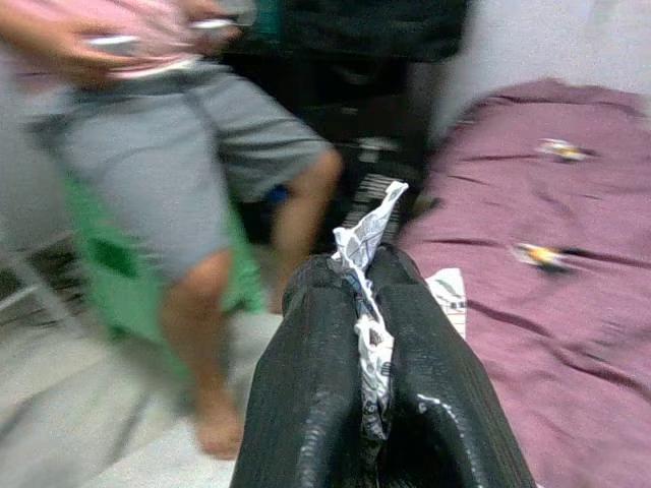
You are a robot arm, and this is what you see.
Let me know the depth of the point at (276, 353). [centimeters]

~6.4 cm

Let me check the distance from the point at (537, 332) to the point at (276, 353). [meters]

~0.485 m

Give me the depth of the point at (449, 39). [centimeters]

~95.2 cm

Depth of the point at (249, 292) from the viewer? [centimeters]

~112.3 cm

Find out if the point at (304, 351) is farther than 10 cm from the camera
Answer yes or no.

no

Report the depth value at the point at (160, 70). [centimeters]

~73.6 cm

